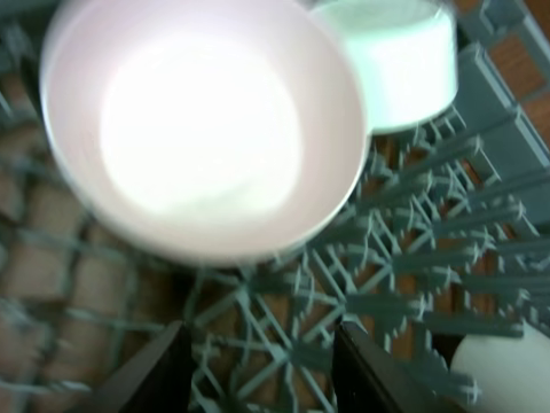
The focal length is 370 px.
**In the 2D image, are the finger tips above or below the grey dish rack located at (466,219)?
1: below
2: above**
1

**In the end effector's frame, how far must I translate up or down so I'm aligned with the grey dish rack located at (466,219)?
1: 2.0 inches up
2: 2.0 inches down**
2

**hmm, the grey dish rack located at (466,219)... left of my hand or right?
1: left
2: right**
2

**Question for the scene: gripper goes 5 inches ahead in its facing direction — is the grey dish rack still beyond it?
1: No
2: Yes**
2

